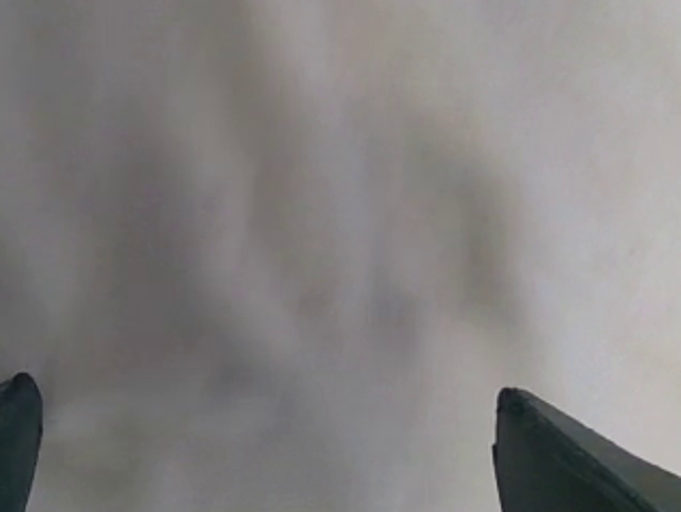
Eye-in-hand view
The camera sees the spot at column 425, row 311 at a depth of 19cm.
Of the spot at column 343, row 457 and the spot at column 195, row 5, the one in front from the camera's view is the spot at column 195, row 5.
The depth of the spot at column 258, row 324 is 18cm.
For the spot at column 600, row 474 versus the spot at column 277, row 243, closer to the camera is the spot at column 600, row 474.
